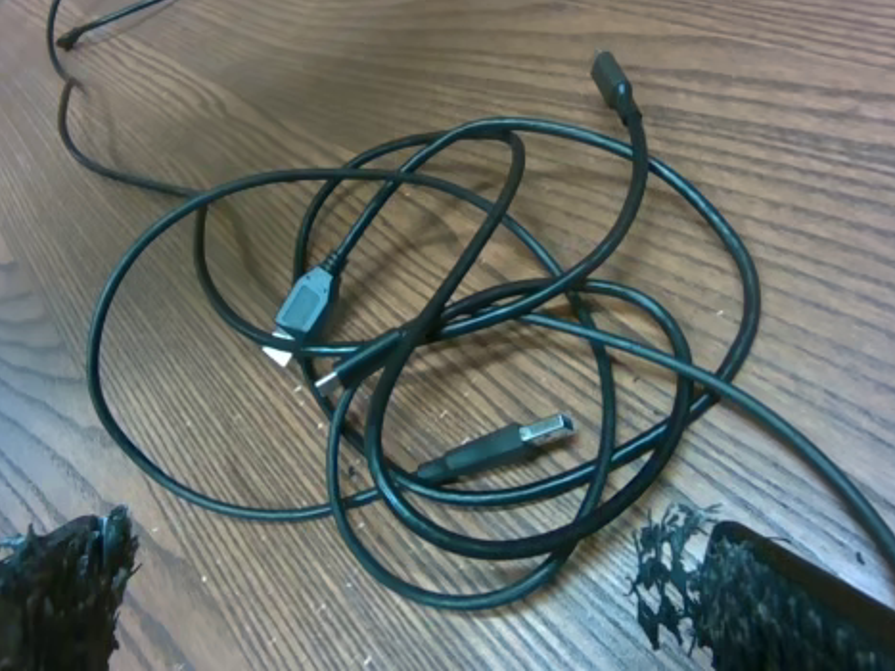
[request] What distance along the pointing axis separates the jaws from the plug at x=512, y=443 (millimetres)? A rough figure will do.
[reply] 82 mm
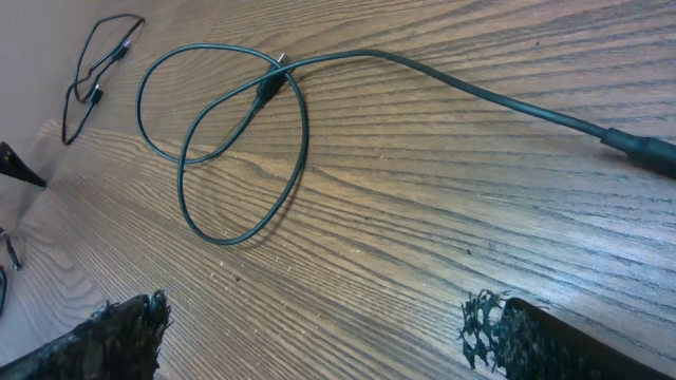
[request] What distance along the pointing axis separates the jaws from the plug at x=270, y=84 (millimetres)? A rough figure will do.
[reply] 215 mm
